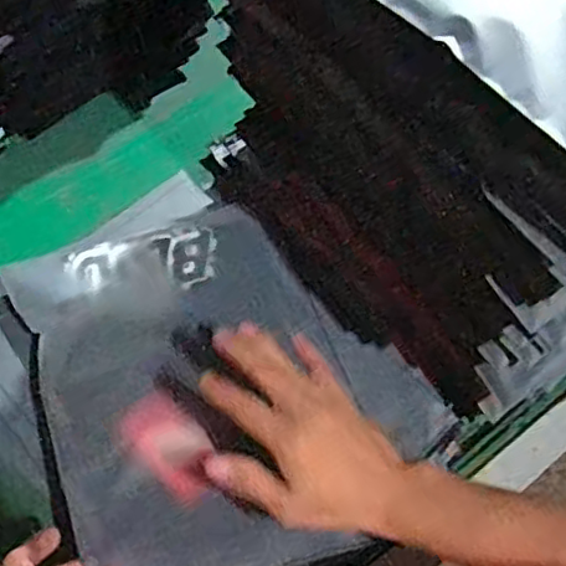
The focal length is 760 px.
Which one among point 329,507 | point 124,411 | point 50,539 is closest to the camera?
point 329,507

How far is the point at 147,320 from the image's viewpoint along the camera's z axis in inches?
25.19

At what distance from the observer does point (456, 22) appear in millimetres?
410

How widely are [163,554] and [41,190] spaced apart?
1.258 feet

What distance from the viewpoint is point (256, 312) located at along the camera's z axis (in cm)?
64.2

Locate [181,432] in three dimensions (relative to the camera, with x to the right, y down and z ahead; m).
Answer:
(-0.080, 0.118, 0.594)

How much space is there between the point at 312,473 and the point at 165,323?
0.668 feet

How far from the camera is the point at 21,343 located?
65.3cm

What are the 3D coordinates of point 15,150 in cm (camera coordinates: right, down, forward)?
(-26.1, -12.9, 73.8)

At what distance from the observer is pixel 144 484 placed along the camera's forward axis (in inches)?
22.61

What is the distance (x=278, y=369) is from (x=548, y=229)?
20.5 centimetres

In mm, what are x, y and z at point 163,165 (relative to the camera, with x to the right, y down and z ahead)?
(-121, -118, 763)

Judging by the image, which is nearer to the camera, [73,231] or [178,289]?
[178,289]

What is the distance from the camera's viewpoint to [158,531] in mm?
561

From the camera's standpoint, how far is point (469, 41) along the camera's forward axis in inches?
16.02

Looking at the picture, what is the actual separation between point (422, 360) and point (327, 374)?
0.453 ft

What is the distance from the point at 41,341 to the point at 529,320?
1.276ft

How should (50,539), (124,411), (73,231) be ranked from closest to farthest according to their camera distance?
(50,539) < (124,411) < (73,231)

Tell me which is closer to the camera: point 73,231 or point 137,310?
point 137,310

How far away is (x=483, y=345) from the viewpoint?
22.55 inches

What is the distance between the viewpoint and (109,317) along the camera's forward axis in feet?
2.109

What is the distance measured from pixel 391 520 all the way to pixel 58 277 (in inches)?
14.06

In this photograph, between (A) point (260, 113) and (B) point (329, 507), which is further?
(A) point (260, 113)
